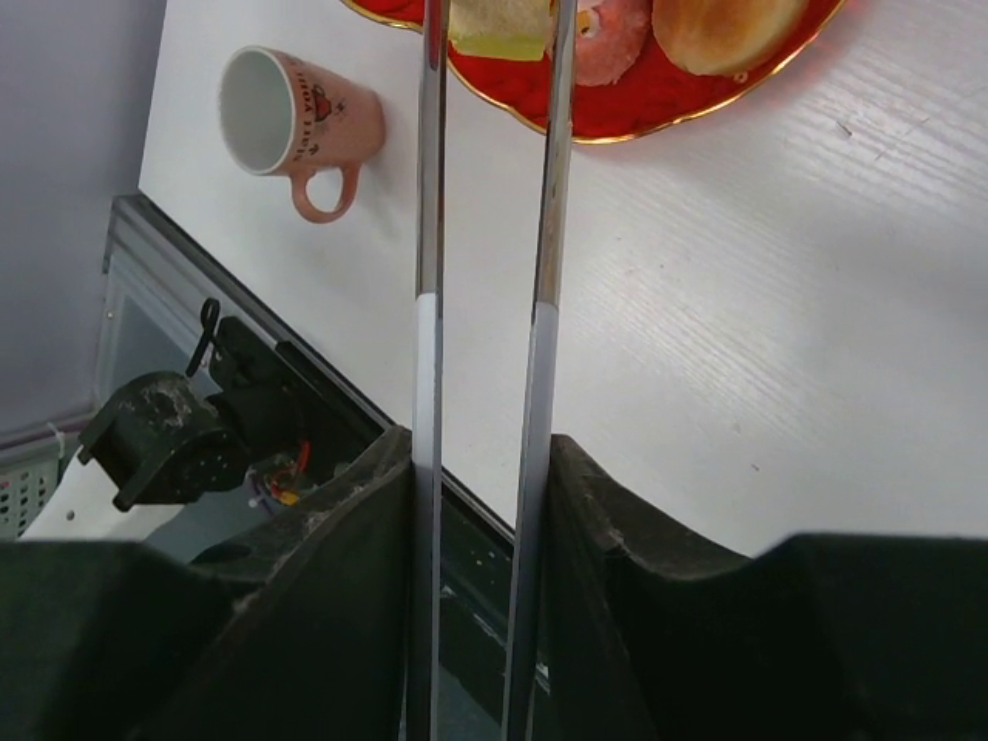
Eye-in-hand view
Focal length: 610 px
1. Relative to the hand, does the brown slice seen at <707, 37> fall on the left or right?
Right.
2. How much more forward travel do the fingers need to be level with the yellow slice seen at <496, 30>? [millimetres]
About 109 mm.
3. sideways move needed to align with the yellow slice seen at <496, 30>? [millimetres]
Right: 4 mm.
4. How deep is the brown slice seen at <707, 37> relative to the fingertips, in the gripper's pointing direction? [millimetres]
About 181 mm.
